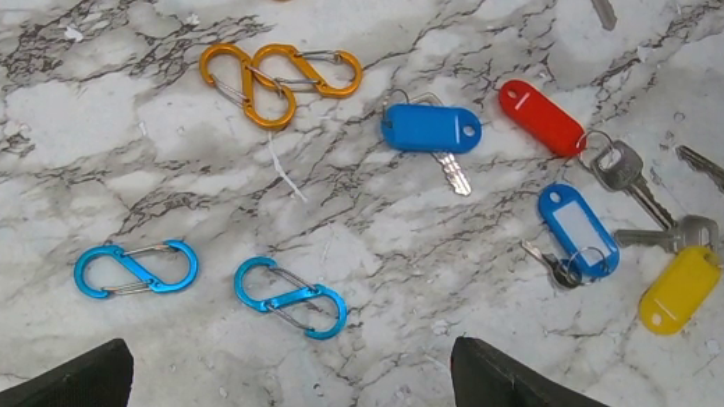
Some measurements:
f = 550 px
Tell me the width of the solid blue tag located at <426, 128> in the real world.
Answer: 22 mm
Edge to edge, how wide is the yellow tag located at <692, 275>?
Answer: 23 mm
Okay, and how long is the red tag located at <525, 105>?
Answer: 48 mm
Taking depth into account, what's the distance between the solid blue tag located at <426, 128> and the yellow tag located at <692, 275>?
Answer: 142 mm
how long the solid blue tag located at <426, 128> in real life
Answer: 48 mm
